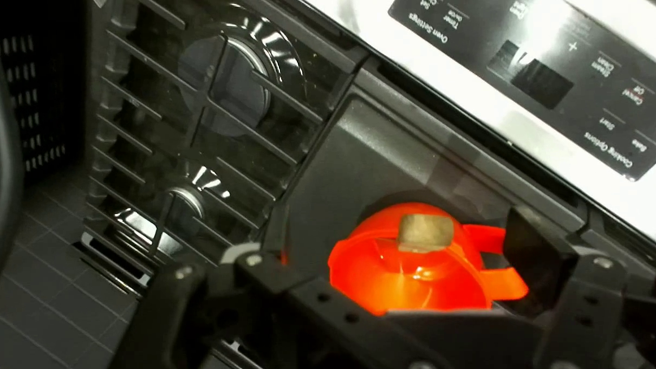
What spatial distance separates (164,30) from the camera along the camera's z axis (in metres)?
0.41

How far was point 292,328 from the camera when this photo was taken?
0.09m

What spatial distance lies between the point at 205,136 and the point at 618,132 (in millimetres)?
400

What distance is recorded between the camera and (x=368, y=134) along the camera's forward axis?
37.7cm

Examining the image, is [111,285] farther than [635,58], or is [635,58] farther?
[111,285]

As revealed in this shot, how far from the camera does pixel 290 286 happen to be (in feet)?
0.32

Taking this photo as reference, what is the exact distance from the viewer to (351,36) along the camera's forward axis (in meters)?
0.35

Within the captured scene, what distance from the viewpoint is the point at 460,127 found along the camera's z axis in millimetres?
355

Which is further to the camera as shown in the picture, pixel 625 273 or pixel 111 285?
pixel 111 285

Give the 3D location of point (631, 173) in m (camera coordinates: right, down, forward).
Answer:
(0.254, -0.009, 0.335)

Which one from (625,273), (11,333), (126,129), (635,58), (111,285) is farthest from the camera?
(111,285)

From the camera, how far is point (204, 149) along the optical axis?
0.47 metres

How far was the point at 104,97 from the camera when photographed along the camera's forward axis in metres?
0.47

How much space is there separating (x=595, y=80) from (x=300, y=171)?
276mm

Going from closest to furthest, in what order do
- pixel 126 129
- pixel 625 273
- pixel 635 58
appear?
pixel 625 273
pixel 635 58
pixel 126 129

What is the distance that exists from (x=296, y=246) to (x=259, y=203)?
7.0cm

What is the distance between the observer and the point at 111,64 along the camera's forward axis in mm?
440

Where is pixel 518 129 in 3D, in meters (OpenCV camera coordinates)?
(0.164, -0.048, 0.344)

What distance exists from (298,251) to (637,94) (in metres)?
0.37

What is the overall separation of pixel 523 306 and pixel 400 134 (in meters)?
0.23

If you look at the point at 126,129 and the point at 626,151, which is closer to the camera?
the point at 626,151

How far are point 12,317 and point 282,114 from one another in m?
0.53

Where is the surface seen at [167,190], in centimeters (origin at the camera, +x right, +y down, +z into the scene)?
(-21.4, 0.8, 52.8)
